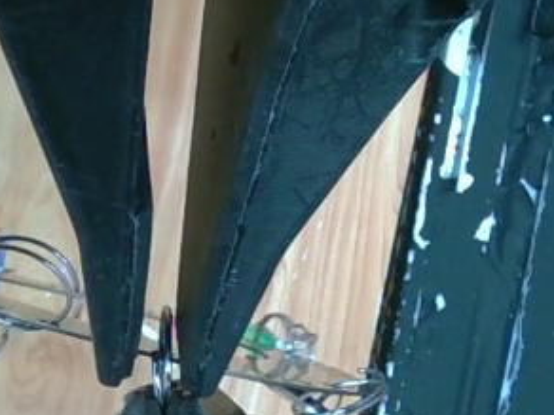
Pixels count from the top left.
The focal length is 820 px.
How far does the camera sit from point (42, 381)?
It's roughly 386 mm from the lens.
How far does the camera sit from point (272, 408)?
It's roughly 412 mm from the lens.
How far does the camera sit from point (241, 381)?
It's roughly 402 mm from the lens.
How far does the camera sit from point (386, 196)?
It's roughly 430 mm from the lens.
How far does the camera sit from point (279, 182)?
It's roughly 106 mm from the lens.
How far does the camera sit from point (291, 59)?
It's roughly 92 mm from the lens.
